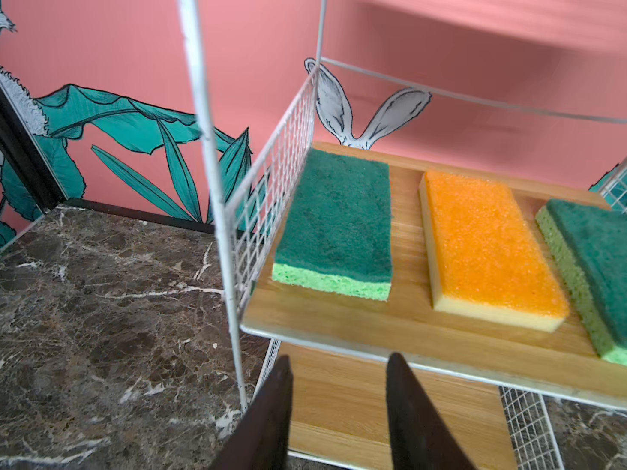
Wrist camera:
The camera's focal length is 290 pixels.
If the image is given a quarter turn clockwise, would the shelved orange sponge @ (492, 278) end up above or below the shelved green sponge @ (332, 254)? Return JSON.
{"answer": "below"}

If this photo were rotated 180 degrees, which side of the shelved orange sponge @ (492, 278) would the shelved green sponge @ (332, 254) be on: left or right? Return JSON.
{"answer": "right"}

